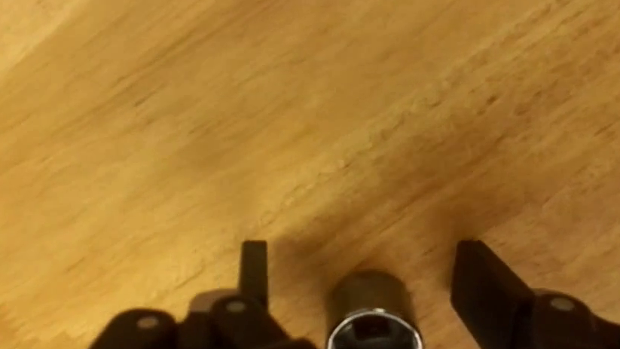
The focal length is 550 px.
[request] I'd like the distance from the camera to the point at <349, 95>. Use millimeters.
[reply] about 172 mm
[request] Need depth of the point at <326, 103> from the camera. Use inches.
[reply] about 6.8 in
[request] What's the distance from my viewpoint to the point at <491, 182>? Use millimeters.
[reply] about 174 mm
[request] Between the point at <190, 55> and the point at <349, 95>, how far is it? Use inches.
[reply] about 2.0 in
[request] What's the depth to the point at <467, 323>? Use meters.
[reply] about 0.162 m
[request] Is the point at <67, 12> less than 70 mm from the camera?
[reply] no
